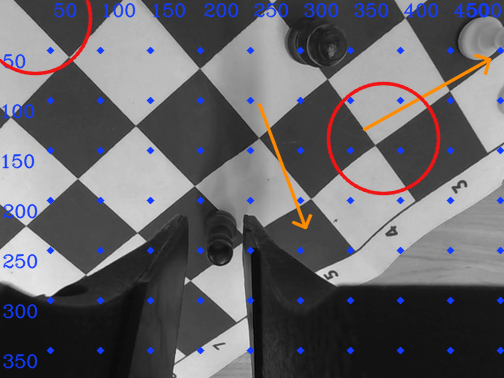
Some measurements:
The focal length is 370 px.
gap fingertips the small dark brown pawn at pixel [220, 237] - 1 centimeter
